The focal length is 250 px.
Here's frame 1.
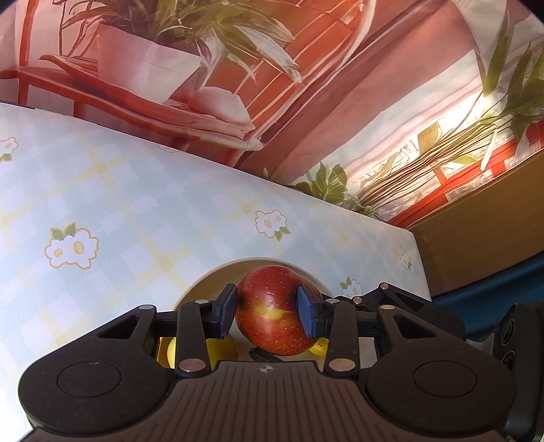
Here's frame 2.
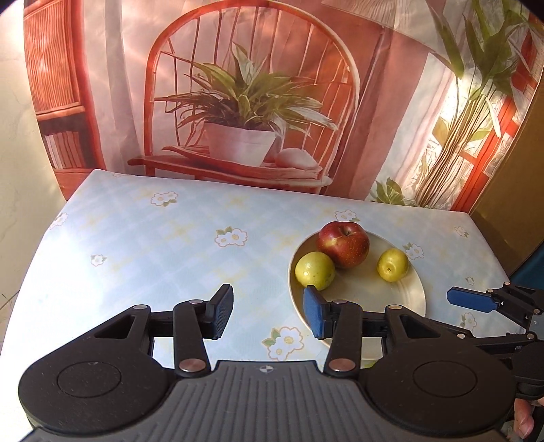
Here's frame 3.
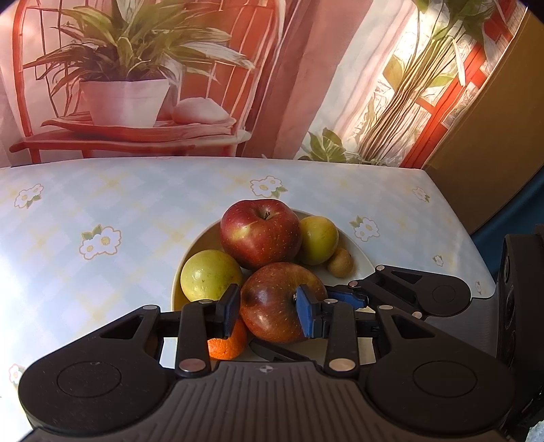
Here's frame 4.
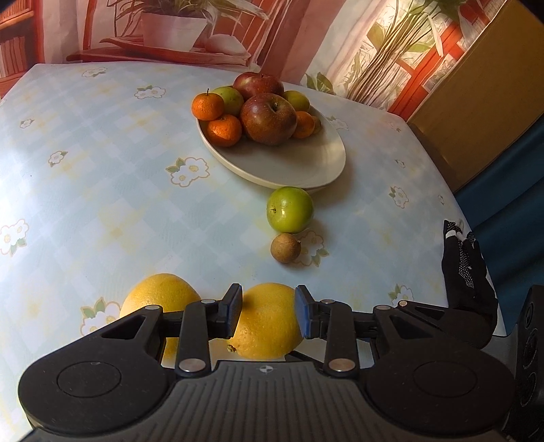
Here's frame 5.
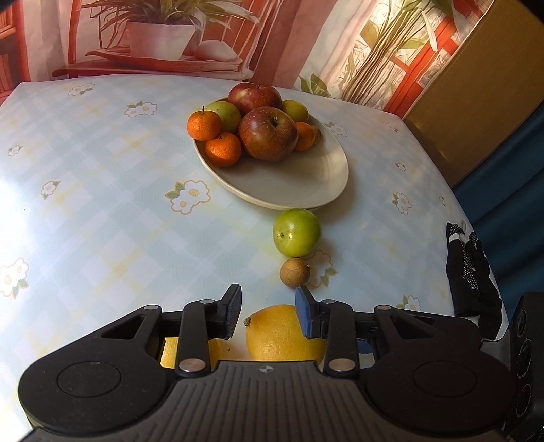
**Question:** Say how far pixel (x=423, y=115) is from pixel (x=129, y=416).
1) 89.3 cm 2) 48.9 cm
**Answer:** 1

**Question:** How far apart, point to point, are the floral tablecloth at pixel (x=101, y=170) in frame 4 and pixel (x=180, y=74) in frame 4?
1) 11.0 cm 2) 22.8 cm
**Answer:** 2

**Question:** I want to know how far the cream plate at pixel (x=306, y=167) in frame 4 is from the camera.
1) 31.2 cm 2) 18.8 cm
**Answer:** 1

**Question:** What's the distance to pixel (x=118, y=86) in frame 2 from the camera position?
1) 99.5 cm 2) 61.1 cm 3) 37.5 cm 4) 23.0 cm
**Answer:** 3

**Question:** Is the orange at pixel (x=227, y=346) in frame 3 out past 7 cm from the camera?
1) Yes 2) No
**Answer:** 1

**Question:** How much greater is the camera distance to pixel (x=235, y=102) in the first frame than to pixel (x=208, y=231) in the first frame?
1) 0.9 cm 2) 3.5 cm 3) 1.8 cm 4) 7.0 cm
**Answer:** 4

